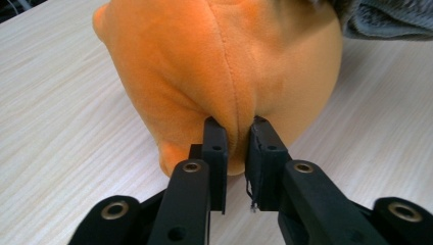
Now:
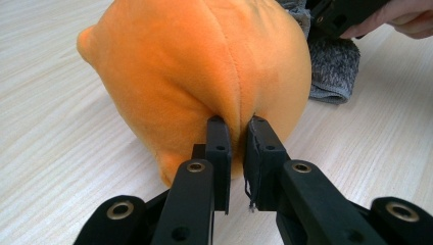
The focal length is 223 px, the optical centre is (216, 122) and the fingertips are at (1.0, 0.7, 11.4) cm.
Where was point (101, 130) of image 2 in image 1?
[125, 128]
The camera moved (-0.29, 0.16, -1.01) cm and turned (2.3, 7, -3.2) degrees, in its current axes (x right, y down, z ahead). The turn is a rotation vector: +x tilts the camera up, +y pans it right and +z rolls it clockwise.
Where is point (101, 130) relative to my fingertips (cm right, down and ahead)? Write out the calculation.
Match in image 1: (125, 128)
Lens distortion: small
Without the rotation = (125, 128) rotated by (-2.3, -7, 3.2) degrees = (91, 131)
Disparity in x = 91 - 101 = -10 px
Pixels from centre = 91 - 216 = -125 px
Depth = (focal length * move right - pixels from centre * move ahead) / disparity = (223 * (-0.29) - (-125) * (-1.01)) / (-10) = (-64.67 - 126.25) / (-10) = -190.92 / (-10) = 19.1 cm
Right of the camera ~ -10.0 cm
Down from the camera ~ 0.6 cm
Offset = (right, down, depth) - fingertips = (-10.0, 0.6, 19.1) - (1.0, 0.7, 11.4) = (-11.0, -0.1, 7.7) cm
Between the fingers? no
